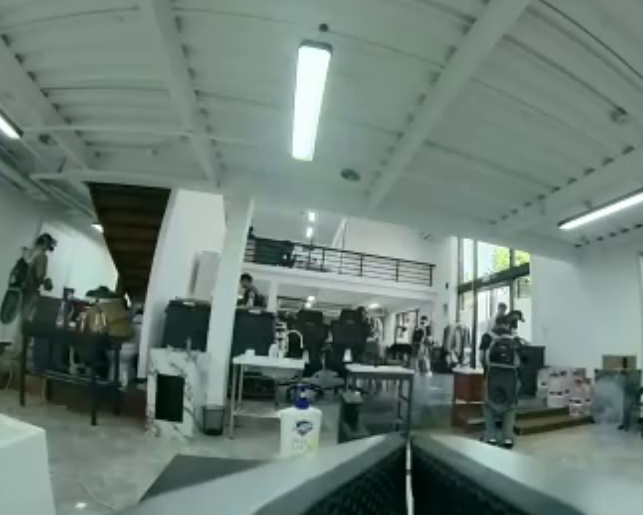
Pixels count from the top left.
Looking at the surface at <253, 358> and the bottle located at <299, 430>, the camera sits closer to the bottle located at <299, 430>.
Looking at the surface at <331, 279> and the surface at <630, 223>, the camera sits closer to the surface at <630, 223>.
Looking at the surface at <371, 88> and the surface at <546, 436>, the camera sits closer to the surface at <371, 88>.
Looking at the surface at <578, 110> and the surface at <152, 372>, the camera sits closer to the surface at <578, 110>.
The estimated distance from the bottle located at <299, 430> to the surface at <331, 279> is 4.9 m.
